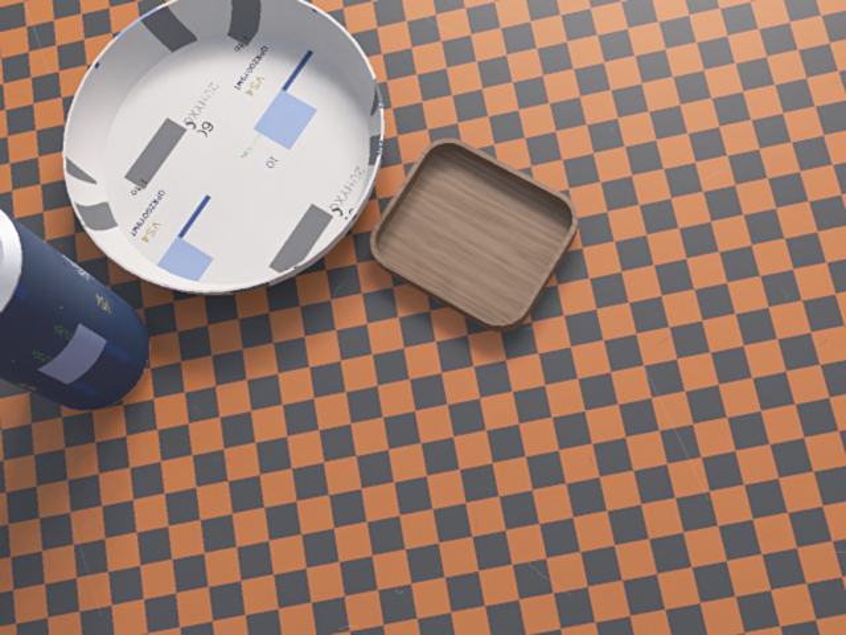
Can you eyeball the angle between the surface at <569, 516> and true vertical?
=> 90 degrees
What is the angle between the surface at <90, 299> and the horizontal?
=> 90 degrees
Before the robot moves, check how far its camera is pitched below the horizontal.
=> 74 degrees
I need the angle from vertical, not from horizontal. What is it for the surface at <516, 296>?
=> 90 degrees
